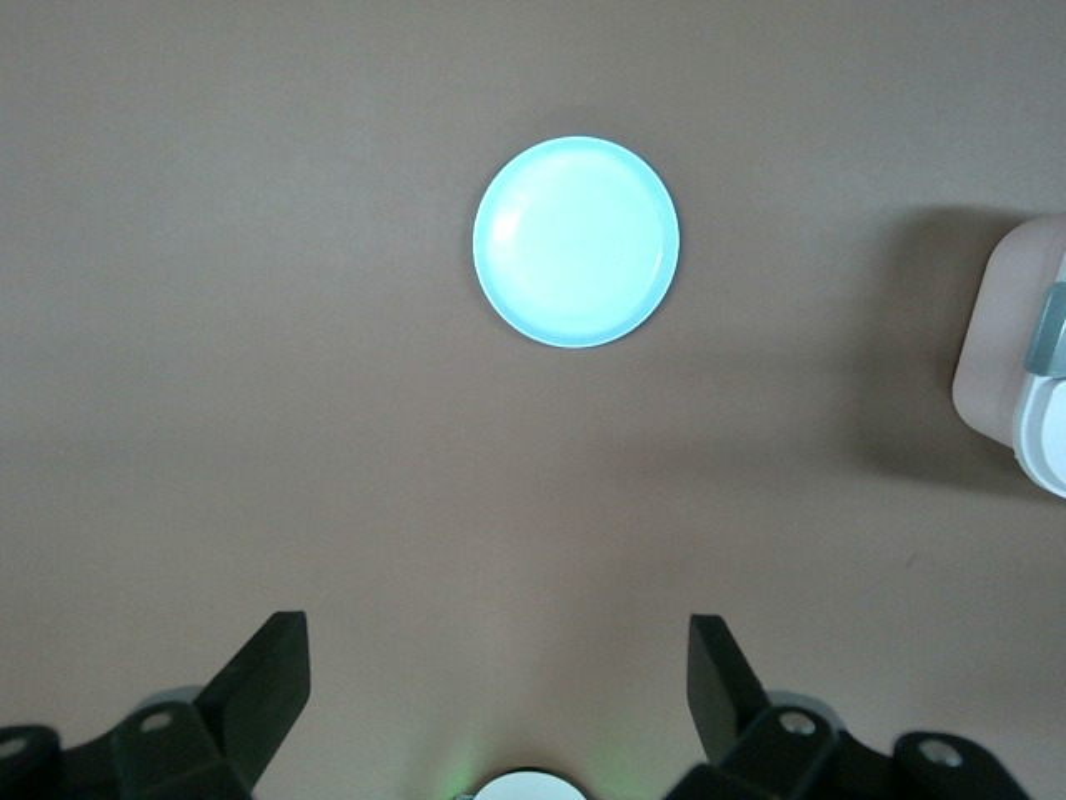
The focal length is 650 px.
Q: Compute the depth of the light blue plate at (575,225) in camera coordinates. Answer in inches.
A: 23.2 in.
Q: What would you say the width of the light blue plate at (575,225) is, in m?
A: 0.185 m.
